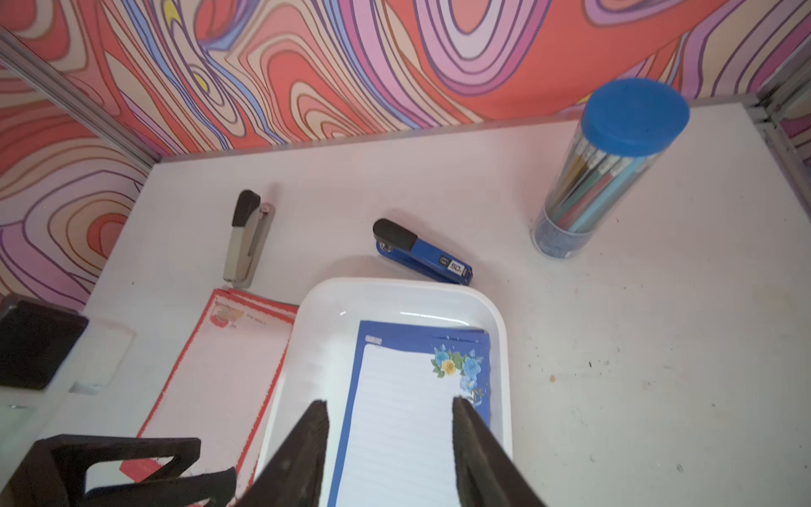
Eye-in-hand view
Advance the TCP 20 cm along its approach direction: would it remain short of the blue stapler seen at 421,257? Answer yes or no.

yes

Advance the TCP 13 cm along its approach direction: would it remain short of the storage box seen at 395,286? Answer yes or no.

yes

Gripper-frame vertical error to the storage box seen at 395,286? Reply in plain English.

For the arm to point straight at the storage box seen at 395,286, its up/down shift in the gripper's own frame is 10.6 cm down.

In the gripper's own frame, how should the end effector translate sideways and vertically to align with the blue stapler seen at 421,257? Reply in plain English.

It's 3.7 cm to the right and 9.2 cm down in the gripper's frame.

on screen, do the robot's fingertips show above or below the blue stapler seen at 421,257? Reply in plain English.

The robot's fingertips appear below the blue stapler seen at 421,257 in the picture.

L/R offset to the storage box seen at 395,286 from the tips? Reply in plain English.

From here, 0.2 cm to the right.

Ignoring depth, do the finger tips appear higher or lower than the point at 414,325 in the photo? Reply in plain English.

The finger tips are lower in the photo.

